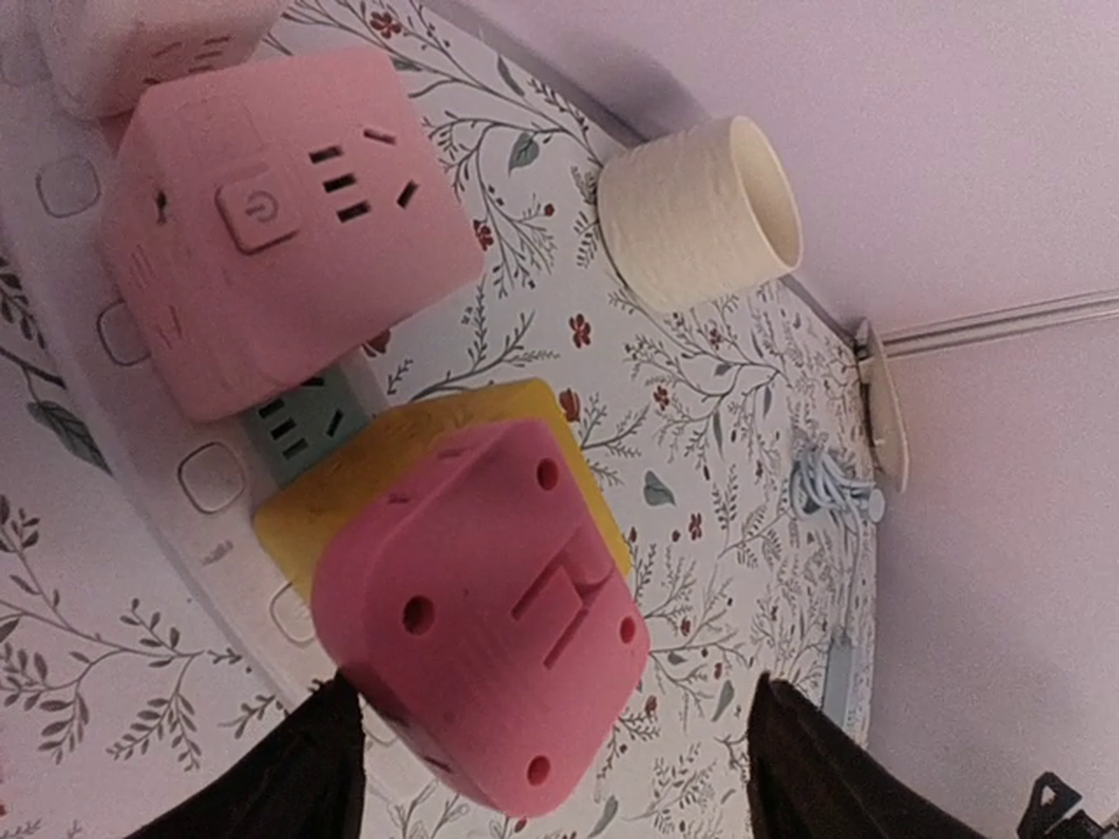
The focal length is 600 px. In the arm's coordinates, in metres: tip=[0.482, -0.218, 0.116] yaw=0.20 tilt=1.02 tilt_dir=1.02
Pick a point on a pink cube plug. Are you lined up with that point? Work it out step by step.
Pink cube plug: at (472, 603)
Going straight down, the gripper lands at: (544, 710)
Error right in the picture ≈ -0.017 m
Error up in the picture ≈ 0.021 m
Picture right, in the arm's axes = (cos(yaw), sin(yaw)) = (cos(0.20), sin(0.20)) = (0.980, 0.199)
Picture up, in the arm's axes = (-sin(yaw), cos(yaw)) = (-0.199, 0.980)
Move = error right × picture right + error up × picture up = -0.017 × (0.980, 0.199) + 0.021 × (-0.199, 0.980) = (-0.021, 0.017) m
New position = tip + move = (0.482, -0.218) + (-0.021, 0.017) = (0.461, -0.201) m
Distance to move = √((-0.021)² + 0.017²) = 0.027 m
Lined up (within 0.02 m)? 0.027 ≥ 0.02, so no
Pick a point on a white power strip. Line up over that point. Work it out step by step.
White power strip: at (196, 479)
Going straight down, the gripper lands at: (544, 710)
Error right in the picture ≈ -0.041 m
Error up in the picture ≈ 0.042 m
Picture right, in the arm's axes = (cos(yaw), sin(yaw)) = (cos(0.20), sin(0.20)) = (0.980, 0.199)
Picture up, in the arm's axes = (-sin(yaw), cos(yaw)) = (-0.199, 0.980)
Move = error right × picture right + error up × picture up = -0.041 × (0.980, 0.199) + 0.042 × (-0.199, 0.980) = (-0.049, 0.033) m
New position = tip + move = (0.482, -0.218) + (-0.049, 0.033) = (0.433, -0.185) m
Distance to move = √((-0.049)² + 0.033²) = 0.059 m
Lined up already (within 0.02 m)? 0.059 ≥ 0.02, so no
